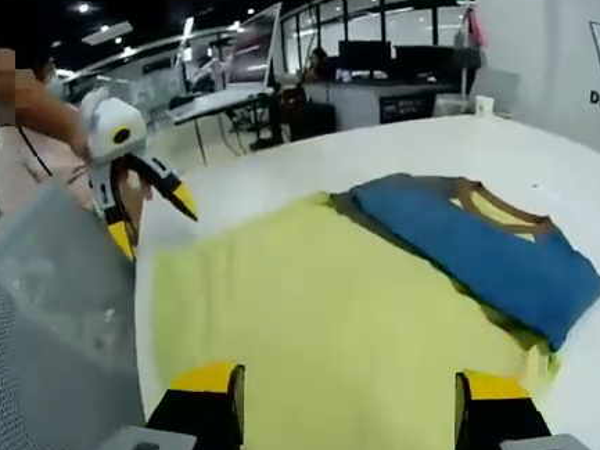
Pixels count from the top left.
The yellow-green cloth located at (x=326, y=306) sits 0.24 m from the camera.
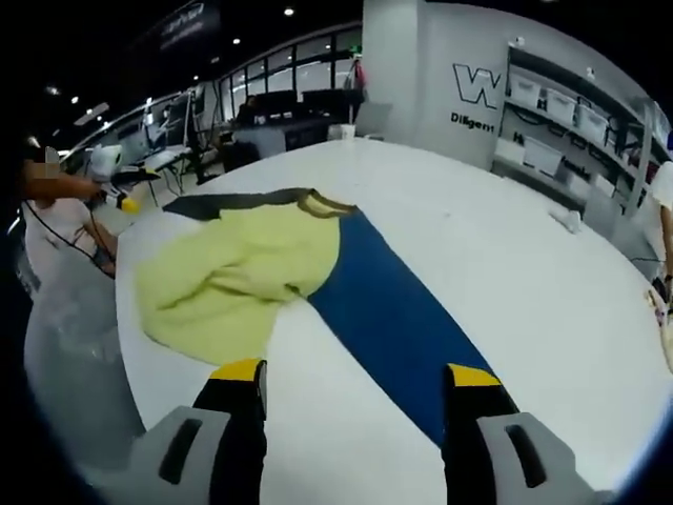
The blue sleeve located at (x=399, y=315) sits 0.25 m from the camera.
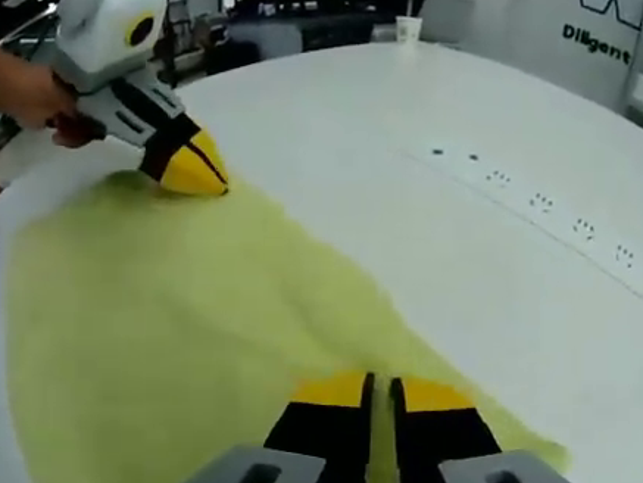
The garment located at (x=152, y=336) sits 0.14 m from the camera.
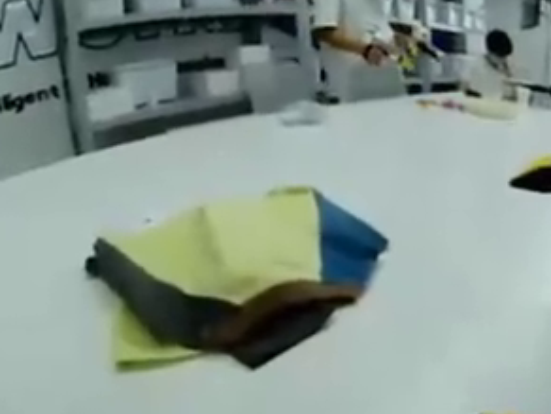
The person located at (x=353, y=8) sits 1.49 m from the camera.
